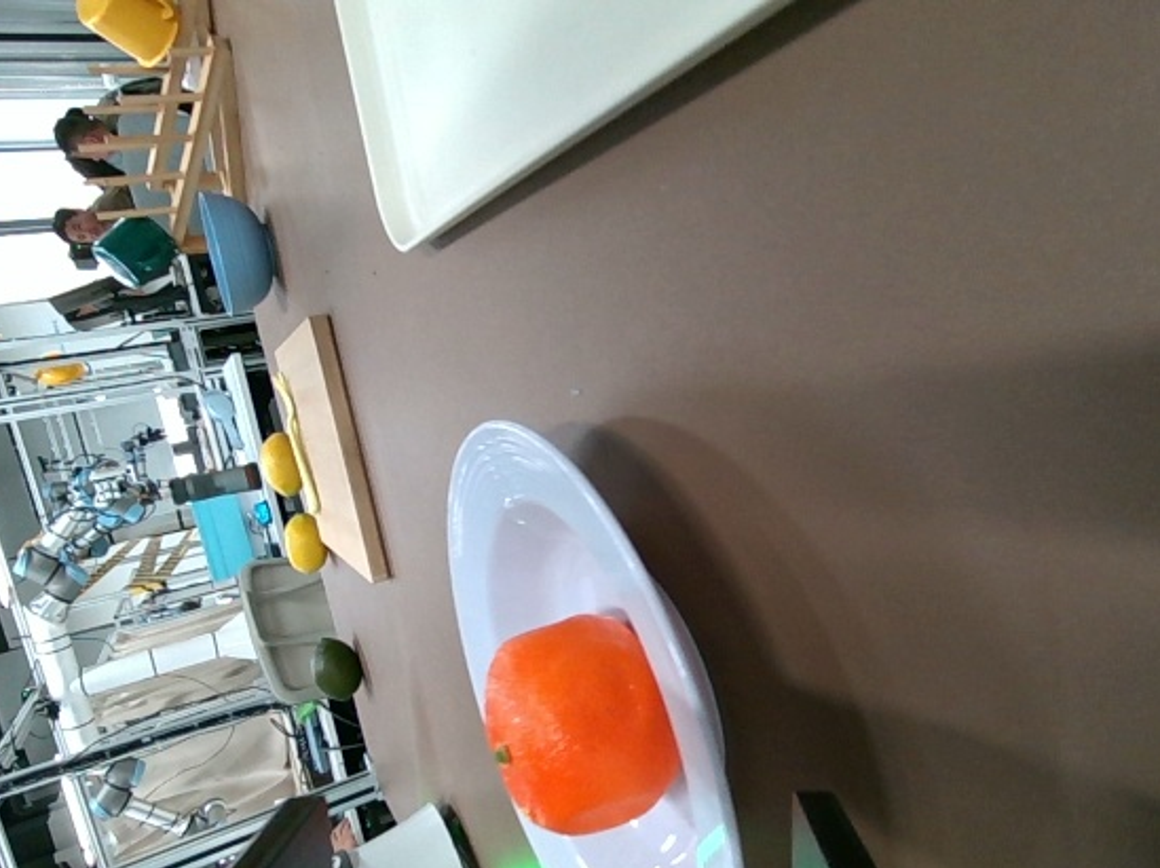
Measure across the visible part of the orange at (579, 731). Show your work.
Physical size ≈ 6.9 cm
Edge pixels: (544, 628), (612, 826)
Size in pixels = √((612 - 544)² + (826 - 628)²) = 209 px
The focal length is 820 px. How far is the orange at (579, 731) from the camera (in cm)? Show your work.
Distance = focal length × physical size / size in pixels = 820 × 6.9 / 209 = 27.1 cm
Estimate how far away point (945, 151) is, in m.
0.15
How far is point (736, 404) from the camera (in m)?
0.22
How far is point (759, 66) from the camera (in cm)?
18.0
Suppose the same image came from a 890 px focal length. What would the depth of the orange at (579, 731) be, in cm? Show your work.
Distance = focal length × physical size / size in pixels = 890 × 6.9 / 209 = 29.4 cm
